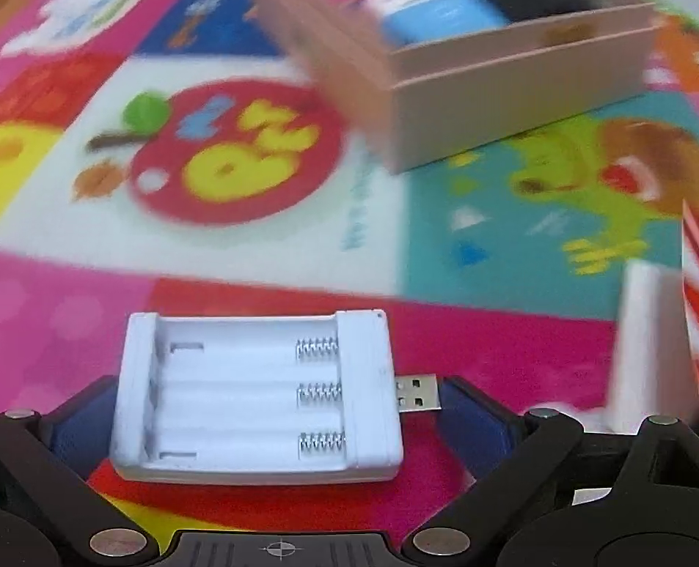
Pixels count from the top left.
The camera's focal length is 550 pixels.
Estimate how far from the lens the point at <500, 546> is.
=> ~2.6 inches
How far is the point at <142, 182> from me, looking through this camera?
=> ~10.2 inches
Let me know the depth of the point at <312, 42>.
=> ~11.1 inches
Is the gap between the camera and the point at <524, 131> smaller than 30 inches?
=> Yes
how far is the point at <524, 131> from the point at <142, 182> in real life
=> ~8.1 inches
